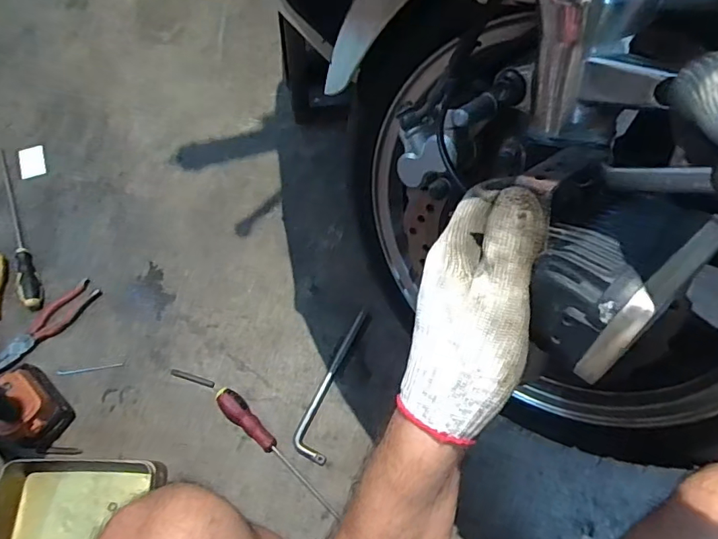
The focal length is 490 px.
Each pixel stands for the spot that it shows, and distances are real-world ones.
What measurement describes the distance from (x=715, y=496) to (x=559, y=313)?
0.804 feet

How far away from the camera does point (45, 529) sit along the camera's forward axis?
69.2 centimetres

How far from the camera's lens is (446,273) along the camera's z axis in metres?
0.26

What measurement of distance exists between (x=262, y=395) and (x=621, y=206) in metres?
0.65

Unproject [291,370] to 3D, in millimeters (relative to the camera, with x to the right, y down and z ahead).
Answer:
(-111, 165, 800)

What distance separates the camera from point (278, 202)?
0.93m

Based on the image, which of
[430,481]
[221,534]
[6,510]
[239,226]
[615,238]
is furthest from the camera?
[239,226]

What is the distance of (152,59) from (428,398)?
107.9cm

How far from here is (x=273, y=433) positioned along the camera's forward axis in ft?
2.50

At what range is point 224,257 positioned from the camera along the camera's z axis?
34.72 inches

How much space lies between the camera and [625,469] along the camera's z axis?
0.77 metres

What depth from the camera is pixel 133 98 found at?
1.01 meters

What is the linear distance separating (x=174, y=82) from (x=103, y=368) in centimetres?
62.0

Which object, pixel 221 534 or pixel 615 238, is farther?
pixel 221 534

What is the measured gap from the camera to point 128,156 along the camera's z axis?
91.3cm

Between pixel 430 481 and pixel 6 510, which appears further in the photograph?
pixel 6 510

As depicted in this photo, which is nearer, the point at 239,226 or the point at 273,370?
the point at 273,370

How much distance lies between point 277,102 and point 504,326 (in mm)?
888

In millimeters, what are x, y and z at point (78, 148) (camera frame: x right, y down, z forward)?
(-572, -246, 987)

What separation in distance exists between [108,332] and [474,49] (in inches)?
27.98

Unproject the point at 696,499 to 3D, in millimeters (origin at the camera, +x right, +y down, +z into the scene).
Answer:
(244, 167, 363)

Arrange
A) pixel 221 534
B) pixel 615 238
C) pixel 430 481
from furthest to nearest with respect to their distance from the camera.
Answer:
pixel 221 534
pixel 430 481
pixel 615 238

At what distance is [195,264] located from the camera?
871 millimetres
